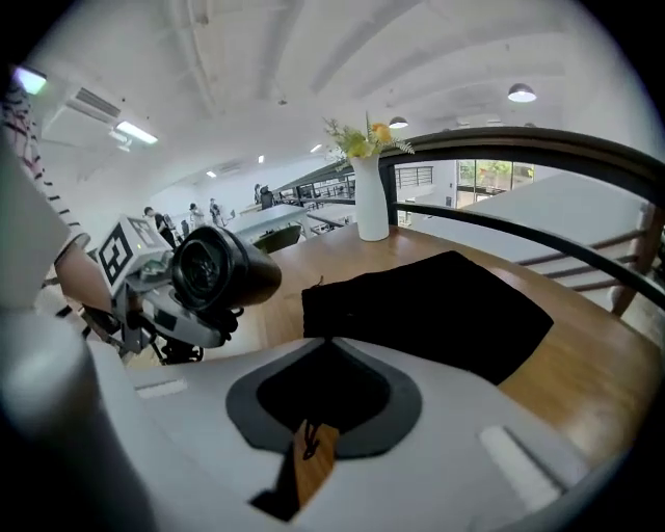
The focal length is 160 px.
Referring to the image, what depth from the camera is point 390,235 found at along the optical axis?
0.485 metres

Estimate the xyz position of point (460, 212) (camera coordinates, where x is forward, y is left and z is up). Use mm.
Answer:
(387, -400, 146)

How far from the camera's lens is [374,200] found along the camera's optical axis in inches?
16.36

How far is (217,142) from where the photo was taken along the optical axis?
304.3cm

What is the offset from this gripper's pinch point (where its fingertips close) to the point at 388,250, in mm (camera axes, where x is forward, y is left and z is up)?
(293, -162, 78)

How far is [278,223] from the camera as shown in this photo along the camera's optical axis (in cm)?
135.5

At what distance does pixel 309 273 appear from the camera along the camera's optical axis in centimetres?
38.5

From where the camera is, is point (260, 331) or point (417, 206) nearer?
point (260, 331)

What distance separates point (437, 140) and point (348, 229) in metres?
0.430

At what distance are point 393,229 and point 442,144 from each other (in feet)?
1.014

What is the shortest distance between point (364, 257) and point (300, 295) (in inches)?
7.44

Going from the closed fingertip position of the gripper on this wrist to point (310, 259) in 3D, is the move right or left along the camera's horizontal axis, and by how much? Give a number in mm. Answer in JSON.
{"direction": "left", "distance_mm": 49}

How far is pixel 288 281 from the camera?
374 millimetres

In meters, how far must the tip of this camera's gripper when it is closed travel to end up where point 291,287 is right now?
0.255

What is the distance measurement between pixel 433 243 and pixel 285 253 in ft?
1.528

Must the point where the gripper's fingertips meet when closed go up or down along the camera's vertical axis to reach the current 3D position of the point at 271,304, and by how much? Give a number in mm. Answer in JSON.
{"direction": "down", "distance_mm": 39}

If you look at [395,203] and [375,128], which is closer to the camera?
[375,128]

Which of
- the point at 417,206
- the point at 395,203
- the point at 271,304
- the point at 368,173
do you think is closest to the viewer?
the point at 271,304

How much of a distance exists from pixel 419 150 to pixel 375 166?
0.612ft

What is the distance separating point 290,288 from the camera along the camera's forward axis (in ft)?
1.135

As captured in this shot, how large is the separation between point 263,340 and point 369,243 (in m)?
0.371

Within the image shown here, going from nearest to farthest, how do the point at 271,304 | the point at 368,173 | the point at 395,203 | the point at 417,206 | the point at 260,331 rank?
1. the point at 260,331
2. the point at 271,304
3. the point at 368,173
4. the point at 417,206
5. the point at 395,203

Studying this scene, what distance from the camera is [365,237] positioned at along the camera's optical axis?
0.477 m

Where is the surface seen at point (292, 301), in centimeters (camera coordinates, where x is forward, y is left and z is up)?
(30.3, 7.3, -8.2)

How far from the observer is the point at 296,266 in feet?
1.424

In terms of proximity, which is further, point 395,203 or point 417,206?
point 395,203

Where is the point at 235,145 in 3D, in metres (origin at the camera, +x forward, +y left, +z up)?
(3.299, 2.515, 3.075)
